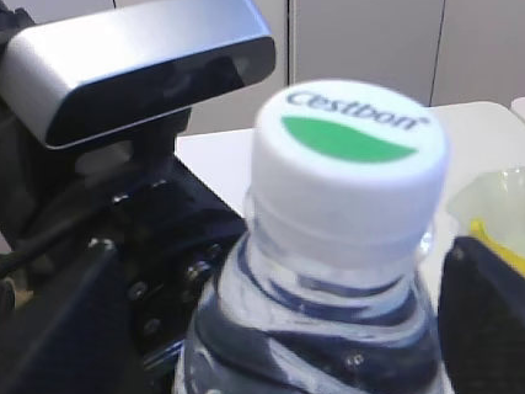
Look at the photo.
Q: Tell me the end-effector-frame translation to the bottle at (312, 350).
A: right 0.6cm, then down 1.1cm, then back 1.4cm
